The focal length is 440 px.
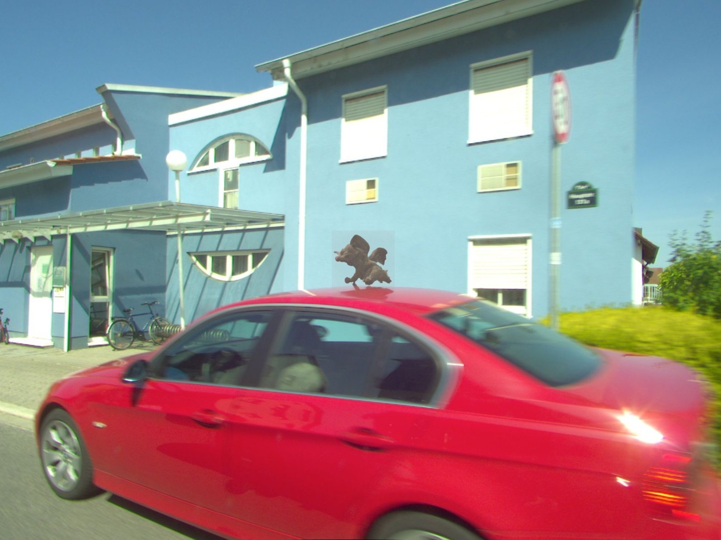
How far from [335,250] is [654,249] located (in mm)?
29121

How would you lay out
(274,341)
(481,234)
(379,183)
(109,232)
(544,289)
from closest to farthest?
(274,341) < (544,289) < (481,234) < (379,183) < (109,232)

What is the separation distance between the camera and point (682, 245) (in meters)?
8.81

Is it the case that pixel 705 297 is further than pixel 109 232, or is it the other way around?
pixel 109 232

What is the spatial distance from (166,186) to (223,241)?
2.50 m

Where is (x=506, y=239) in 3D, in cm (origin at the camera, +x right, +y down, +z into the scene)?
(230, -46, 711)

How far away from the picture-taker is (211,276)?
10996mm

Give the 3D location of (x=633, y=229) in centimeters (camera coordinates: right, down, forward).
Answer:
(381, -54, 633)

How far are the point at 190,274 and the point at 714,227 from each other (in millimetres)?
11169

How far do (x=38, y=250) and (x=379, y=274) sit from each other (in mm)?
8419

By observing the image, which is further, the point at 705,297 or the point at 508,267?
the point at 705,297

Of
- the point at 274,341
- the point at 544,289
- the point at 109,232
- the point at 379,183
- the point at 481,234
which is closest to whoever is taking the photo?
the point at 274,341

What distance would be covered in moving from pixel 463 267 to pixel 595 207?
207 centimetres

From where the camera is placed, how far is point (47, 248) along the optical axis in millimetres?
10234

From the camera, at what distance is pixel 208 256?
11.0 meters

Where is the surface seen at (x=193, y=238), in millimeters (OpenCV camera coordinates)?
(-4268, -777, 11189)

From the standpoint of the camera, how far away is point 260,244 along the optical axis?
1013 cm

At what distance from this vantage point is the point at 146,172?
11.1 metres

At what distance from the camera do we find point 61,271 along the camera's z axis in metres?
9.54

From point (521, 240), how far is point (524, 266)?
40cm

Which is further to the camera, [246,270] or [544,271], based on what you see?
[246,270]

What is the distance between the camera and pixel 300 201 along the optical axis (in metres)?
8.96

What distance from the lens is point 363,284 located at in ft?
27.5
